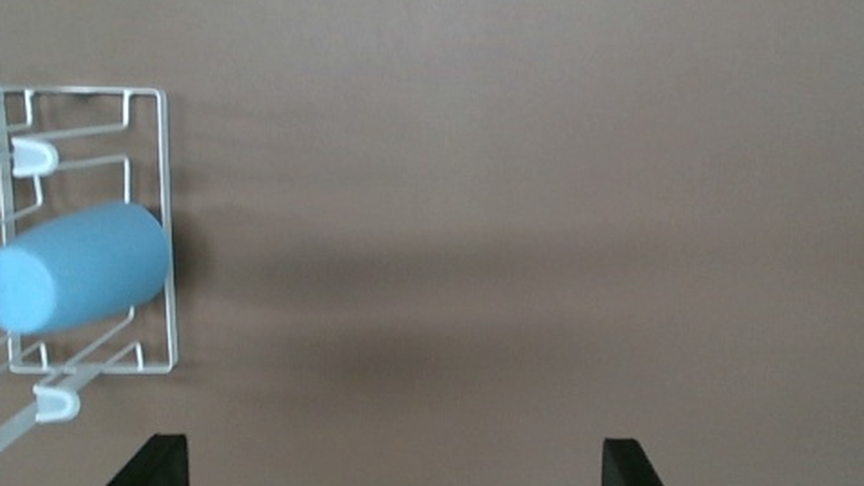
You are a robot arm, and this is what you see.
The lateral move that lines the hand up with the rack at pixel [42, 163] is 21.9 cm left.
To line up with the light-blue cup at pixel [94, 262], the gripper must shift left.
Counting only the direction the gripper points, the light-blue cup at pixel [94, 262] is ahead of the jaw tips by 27.8 cm.
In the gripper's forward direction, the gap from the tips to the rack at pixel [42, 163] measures 23.9 cm.
